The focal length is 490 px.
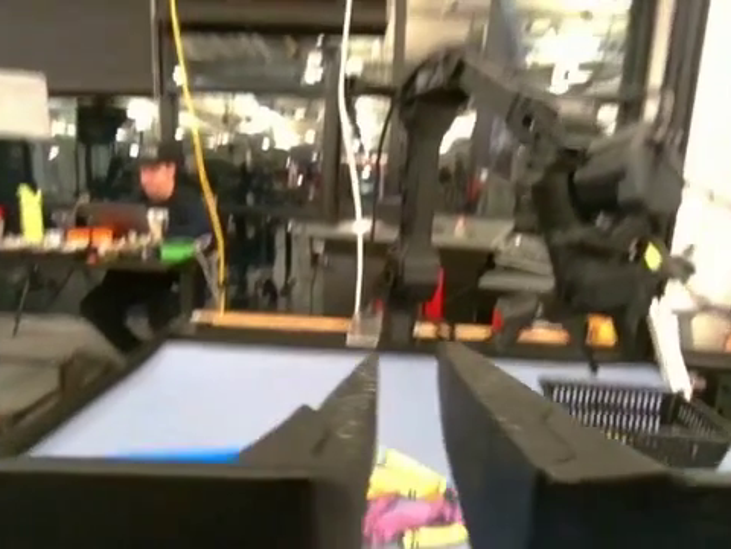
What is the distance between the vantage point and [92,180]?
308.3cm

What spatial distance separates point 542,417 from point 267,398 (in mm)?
539

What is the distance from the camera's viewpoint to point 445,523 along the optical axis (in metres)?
0.384

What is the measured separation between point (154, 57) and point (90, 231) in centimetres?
121.6

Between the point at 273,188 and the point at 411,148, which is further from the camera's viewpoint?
the point at 273,188

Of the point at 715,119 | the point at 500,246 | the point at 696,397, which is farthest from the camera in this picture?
the point at 715,119

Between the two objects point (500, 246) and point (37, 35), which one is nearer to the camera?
point (500, 246)

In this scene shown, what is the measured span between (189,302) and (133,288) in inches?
11.29

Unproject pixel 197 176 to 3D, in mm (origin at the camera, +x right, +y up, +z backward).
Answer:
(-882, 514, -2559)

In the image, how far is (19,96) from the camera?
2198mm

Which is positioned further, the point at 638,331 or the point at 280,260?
the point at 280,260

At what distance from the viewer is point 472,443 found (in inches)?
3.21

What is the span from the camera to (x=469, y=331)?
33.38 inches

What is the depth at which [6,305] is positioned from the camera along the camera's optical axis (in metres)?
3.140

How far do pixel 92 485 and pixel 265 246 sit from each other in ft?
10.740

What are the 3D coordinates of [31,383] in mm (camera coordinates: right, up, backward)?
(-1579, -514, -2262)

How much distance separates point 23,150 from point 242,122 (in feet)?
4.255

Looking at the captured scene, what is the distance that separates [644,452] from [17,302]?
367.4 cm

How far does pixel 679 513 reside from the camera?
0.121 ft

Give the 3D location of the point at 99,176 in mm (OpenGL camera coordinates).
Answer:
(-1689, 624, -3076)

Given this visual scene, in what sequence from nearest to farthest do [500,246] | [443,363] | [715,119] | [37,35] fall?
[443,363] → [500,246] → [37,35] → [715,119]

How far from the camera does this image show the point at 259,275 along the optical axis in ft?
10.740

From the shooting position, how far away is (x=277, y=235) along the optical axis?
322.8 centimetres
